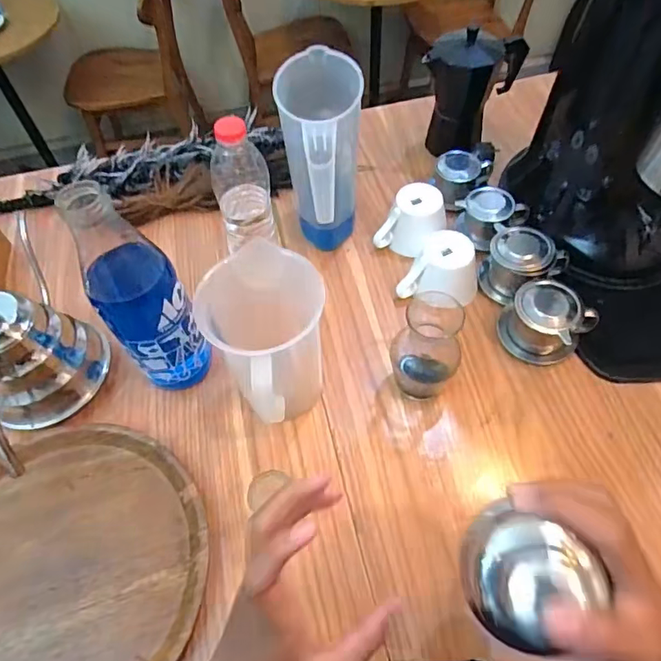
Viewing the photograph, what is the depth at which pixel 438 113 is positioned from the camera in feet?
2.439

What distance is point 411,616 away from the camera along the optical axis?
0.454 m

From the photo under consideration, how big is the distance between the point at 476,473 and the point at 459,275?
0.753 ft

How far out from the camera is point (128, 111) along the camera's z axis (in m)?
1.902

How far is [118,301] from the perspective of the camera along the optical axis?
0.456 metres

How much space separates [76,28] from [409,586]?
210.6 centimetres

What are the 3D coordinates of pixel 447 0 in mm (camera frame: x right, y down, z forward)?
(531, -1494, 2258)

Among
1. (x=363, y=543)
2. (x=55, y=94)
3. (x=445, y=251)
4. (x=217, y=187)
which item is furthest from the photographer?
(x=55, y=94)

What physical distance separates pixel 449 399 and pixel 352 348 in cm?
12.9

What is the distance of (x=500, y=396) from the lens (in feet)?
1.870

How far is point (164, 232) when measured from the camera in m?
0.731

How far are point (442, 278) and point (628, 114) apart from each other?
267 mm

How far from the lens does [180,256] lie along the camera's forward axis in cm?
71.2

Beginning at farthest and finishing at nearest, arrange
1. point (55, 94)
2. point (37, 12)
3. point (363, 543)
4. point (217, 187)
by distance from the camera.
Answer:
point (55, 94), point (37, 12), point (217, 187), point (363, 543)

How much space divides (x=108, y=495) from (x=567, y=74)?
0.707 meters

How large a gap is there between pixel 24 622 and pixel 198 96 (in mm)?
2216

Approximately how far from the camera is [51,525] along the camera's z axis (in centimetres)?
51.0

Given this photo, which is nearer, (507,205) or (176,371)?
(176,371)

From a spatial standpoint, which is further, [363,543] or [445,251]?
[445,251]

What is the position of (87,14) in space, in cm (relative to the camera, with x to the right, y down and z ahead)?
(-86.2, -112.0, 176.6)

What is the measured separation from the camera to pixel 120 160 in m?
0.746

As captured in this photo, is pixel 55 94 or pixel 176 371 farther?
pixel 55 94

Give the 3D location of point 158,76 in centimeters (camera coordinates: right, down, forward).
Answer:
(-62.9, -92.6, 182.0)
